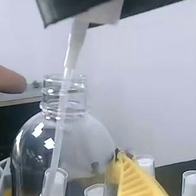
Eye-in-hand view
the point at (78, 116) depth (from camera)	4.4 inches.
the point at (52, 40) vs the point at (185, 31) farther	The point at (52, 40).
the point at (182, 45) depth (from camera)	43.8 inches.
